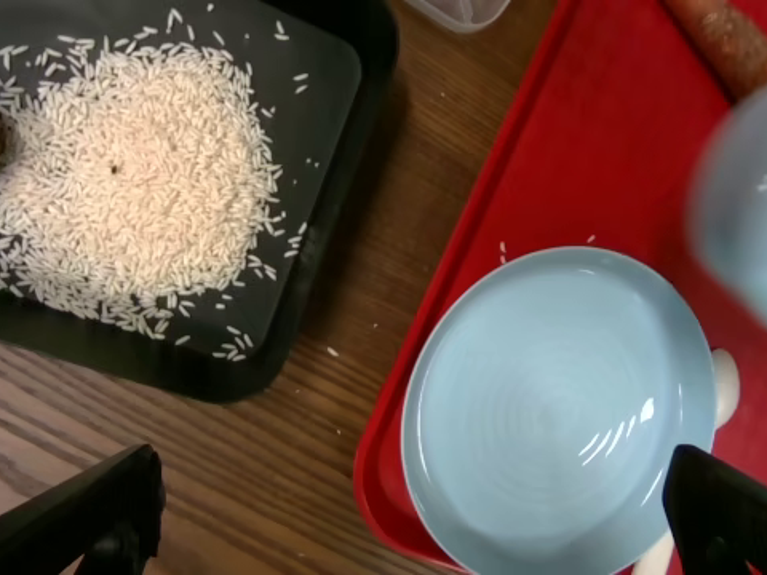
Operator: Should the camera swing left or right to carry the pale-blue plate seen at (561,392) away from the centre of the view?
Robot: left
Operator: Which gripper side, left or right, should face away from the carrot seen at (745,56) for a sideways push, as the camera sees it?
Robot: left
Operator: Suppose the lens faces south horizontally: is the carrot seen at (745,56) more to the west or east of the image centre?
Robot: west
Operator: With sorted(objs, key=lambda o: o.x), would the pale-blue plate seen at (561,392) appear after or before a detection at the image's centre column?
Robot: after
